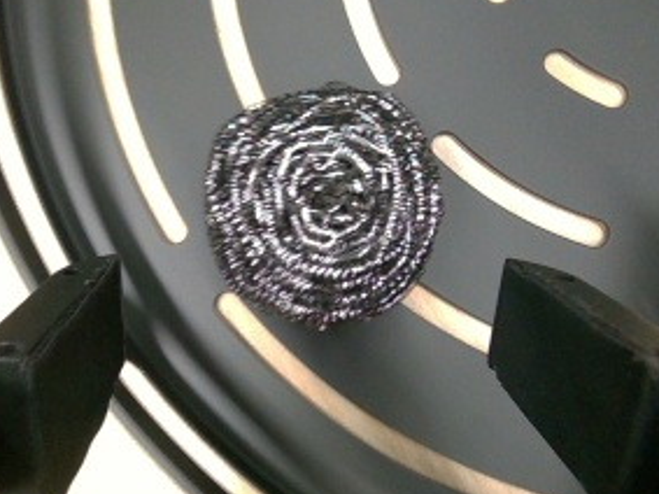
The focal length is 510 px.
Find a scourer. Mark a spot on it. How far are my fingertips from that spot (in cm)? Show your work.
Where the fingertips would meet: at (297, 276), depth: about 11.2 cm
Scourer: at (322, 201), depth: about 11.6 cm
Ahead = object depth - fingertip depth = 11.6 - 11.2 = 0.4 cm
Right of the fingertips: about 0.6 cm
Down from the fingertips: about -1.7 cm
Total distance = sqrt(ahead^2 + right^2 + down^2) = sqrt(0.4^2 + 0.6^2 + (-1.7)^2) = 1.8 cm
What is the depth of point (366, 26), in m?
0.154
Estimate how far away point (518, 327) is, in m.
0.090
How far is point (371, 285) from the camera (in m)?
0.119
